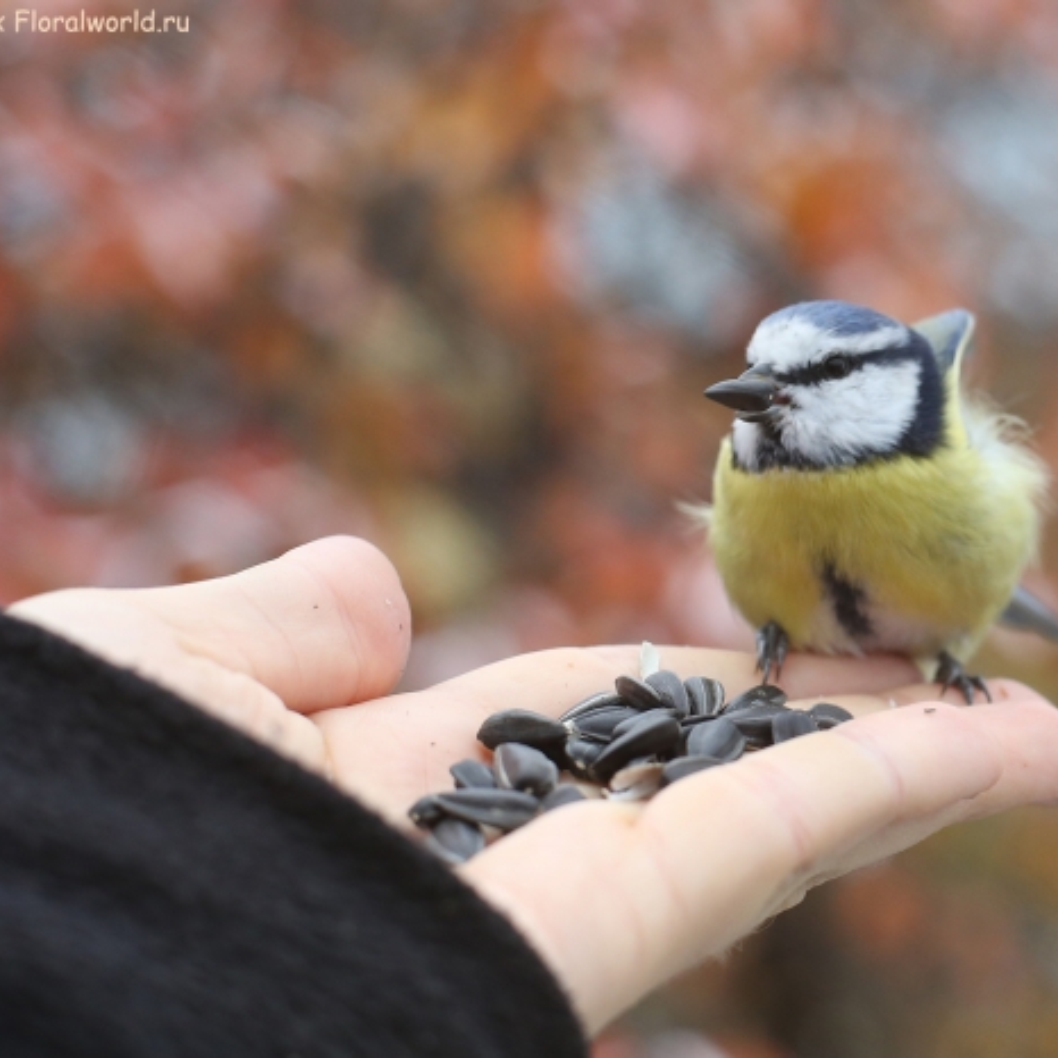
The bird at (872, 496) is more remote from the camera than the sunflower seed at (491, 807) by 2.5 inches.
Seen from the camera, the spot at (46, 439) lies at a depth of 12.6 inches.
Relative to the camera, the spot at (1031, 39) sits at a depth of 13.9 inches.
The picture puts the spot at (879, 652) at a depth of 12.1 inches.
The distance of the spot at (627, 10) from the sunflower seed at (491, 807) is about 6.2 inches.
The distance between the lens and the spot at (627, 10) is 12.8 inches.
